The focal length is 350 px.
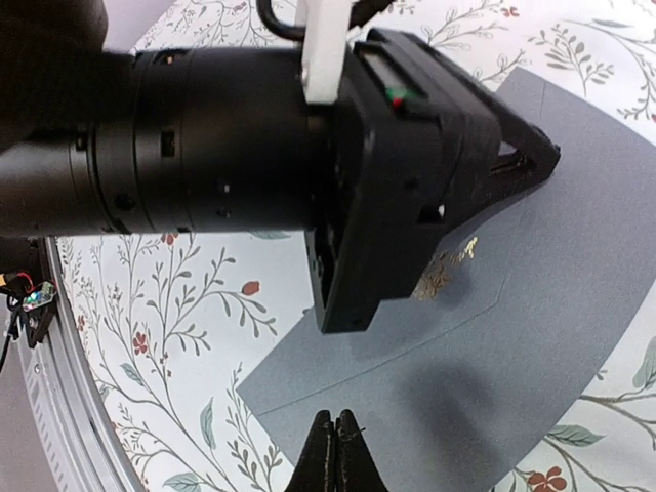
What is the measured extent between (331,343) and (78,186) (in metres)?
0.116

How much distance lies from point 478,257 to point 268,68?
4.20 inches

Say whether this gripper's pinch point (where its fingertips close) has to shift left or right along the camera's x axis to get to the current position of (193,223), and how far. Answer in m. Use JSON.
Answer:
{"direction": "left", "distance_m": 0.037}

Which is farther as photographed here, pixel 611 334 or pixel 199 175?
pixel 611 334

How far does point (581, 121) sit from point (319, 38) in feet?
0.463

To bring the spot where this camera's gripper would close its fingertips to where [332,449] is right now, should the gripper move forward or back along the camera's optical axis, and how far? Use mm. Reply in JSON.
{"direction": "back", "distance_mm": 18}

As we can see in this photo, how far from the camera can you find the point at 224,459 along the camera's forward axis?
0.496 feet

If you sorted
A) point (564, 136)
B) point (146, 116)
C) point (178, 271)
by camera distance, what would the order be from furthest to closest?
point (178, 271) → point (564, 136) → point (146, 116)

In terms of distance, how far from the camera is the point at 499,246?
132 mm

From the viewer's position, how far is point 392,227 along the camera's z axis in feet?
0.213

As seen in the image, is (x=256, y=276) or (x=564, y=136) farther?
(x=256, y=276)

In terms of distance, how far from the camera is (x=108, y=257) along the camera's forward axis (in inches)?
9.51

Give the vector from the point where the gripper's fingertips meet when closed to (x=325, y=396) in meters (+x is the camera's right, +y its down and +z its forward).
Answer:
(-0.003, 0.014, 0.049)

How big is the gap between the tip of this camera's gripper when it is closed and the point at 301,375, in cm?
5.8

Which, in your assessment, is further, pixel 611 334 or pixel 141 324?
pixel 141 324

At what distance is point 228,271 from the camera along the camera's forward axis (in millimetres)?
185

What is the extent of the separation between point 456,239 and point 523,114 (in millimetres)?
72

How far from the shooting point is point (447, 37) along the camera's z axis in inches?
6.86

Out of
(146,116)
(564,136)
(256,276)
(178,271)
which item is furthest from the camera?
(178,271)

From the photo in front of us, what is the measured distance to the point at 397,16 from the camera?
0.195 meters

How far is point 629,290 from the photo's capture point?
4.06 inches

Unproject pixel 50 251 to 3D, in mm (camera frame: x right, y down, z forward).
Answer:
(-301, 8, 296)

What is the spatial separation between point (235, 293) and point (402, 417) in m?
0.104

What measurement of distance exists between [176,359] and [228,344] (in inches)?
1.59

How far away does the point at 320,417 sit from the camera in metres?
0.085

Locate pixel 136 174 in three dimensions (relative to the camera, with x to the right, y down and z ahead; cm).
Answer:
(-4.5, -1.6, 7.3)

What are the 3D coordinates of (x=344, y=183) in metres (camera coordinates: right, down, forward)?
(0.003, -0.012, 0.067)
